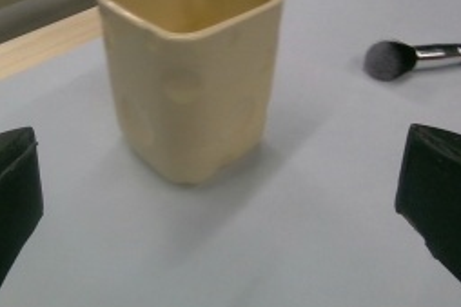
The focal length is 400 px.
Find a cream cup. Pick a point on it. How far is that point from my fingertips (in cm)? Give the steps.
Where the fingertips would meet: pixel (213, 142), depth ~ 11.4 cm
Cream cup: pixel (189, 66), depth ~ 18.3 cm
Forward = object depth - fingertip depth = 18.3 - 11.4 = 6.9 cm
Right of the fingertips ~ -0.5 cm
Down from the fingertips ~ -3.1 cm
Distance = sqrt(forward**2 + right**2 + down**2) = sqrt(6.9**2 + (-0.5)**2 + (-3.1)**2) = 7.6 cm
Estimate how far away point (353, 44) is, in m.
0.372
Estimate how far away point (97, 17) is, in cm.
46.8
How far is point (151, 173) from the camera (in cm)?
25.7
